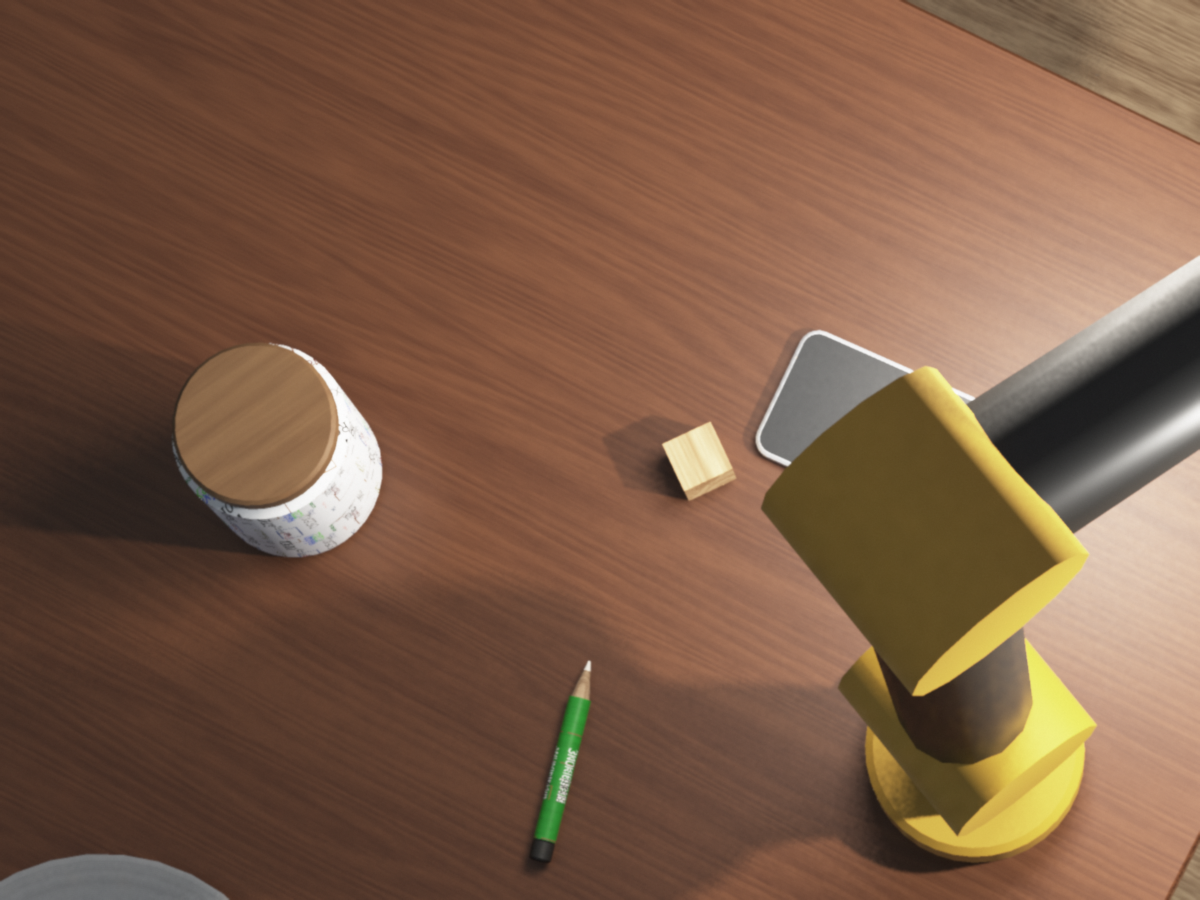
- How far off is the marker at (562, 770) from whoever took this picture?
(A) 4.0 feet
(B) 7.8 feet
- (B)
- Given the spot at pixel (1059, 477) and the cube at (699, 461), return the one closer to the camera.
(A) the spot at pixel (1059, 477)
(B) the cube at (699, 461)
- (A)
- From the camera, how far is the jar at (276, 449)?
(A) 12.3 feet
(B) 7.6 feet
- (B)
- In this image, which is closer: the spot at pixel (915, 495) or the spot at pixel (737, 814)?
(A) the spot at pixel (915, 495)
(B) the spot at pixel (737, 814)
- (A)
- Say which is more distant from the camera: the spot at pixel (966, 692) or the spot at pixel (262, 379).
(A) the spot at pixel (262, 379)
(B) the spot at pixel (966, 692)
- (A)
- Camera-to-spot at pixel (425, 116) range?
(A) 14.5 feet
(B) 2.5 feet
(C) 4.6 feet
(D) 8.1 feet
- (D)
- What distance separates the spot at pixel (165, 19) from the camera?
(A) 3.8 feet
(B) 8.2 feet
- (B)
